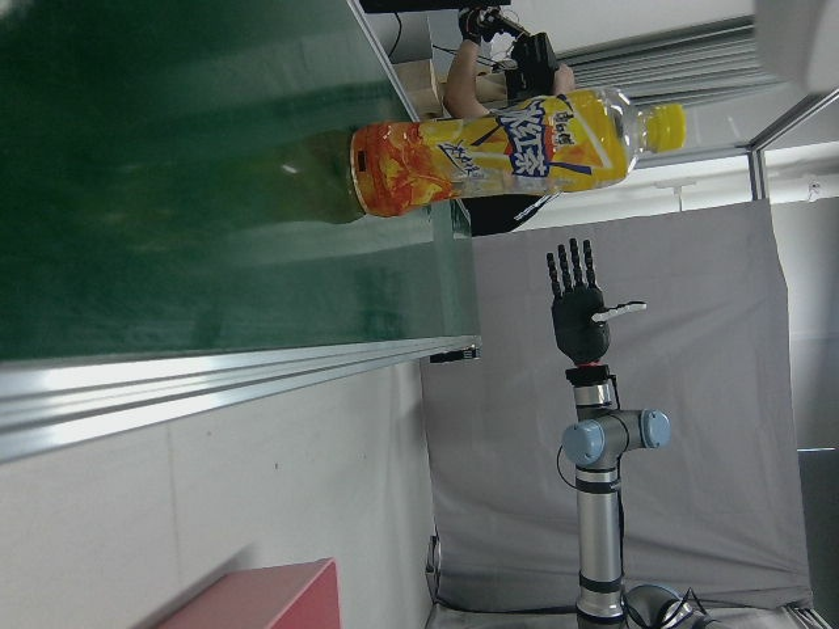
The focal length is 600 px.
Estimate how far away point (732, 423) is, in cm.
152.9
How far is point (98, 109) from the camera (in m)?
0.155
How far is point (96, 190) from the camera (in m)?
0.152
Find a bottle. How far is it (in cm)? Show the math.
Location: (578, 140)
Opposite edges: (512, 108), (526, 193)
Span in the image = √((526 − 512)² + (193 − 108)²) = 86 px
Physical span ≈ 5.6 cm
Depth = focal length × physical span ÷ span in the image = 600 × 5.6 ÷ 86 = 39.1 cm
